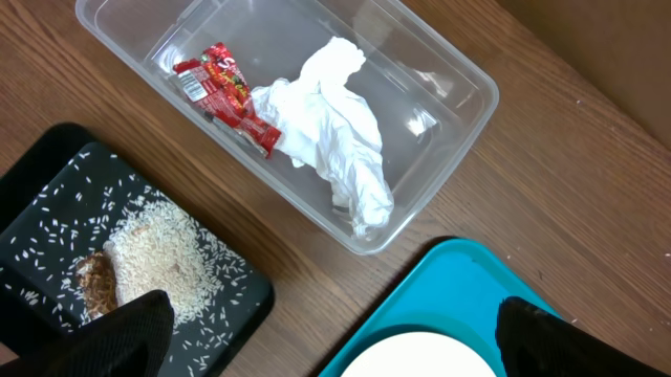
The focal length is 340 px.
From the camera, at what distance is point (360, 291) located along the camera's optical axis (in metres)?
0.365

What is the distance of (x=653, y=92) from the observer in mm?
369

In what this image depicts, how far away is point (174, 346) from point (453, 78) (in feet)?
1.233

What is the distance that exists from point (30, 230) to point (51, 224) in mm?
21

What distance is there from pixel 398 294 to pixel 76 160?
36.7 cm

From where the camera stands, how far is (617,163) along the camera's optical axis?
1.331 feet

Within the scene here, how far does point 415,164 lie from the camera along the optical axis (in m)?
0.384

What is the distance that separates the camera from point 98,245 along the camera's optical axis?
0.344 m

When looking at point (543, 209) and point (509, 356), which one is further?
point (543, 209)

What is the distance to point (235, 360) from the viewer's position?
1.144ft

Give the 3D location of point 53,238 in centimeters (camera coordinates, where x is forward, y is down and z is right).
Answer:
(34.2, 4.9, -28.7)

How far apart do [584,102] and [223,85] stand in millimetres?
422

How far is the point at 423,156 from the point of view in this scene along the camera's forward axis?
38.6cm

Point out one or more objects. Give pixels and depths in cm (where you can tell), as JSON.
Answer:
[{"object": "red wrapper", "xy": [225, 88], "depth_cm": 35.0}, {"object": "black tray", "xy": [42, 173], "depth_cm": 34.4}, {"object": "crumpled white napkin", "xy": [336, 130], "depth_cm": 32.1}, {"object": "clear tub", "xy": [461, 65]}, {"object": "brown scrap", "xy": [98, 282], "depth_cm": 32.4}]

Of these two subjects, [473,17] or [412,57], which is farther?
[473,17]

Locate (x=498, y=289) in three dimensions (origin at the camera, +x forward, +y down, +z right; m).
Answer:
(0.377, 0.111, 0.180)

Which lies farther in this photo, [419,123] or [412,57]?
[419,123]

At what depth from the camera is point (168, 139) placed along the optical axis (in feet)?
1.194
